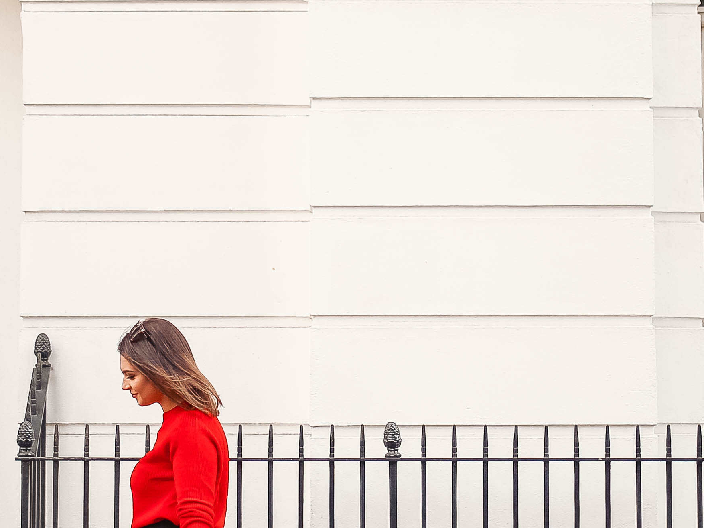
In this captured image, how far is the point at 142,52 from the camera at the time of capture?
5.52 meters

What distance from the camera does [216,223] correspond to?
18.0 ft

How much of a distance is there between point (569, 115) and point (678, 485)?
1.48 metres

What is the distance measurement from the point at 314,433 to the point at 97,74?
64.7 inches

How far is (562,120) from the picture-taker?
17.9 feet

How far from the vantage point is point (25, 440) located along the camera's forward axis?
4725 millimetres

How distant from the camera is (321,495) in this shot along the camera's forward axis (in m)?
5.26

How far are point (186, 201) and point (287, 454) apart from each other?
1058 mm

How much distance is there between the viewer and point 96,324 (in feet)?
17.7

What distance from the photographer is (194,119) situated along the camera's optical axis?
5514 millimetres

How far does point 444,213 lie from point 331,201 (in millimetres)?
434

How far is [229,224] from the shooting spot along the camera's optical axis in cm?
548

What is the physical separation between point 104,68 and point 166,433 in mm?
2090

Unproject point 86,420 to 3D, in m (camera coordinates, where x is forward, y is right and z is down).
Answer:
(5.36, -1.03, 0.60)

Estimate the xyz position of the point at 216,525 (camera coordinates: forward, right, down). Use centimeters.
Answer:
(382, -37, 72)

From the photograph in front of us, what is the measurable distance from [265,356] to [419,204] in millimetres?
834

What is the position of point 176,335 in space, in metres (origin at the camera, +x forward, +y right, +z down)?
(3.93, -0.50, 0.20)

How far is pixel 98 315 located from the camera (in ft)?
17.7
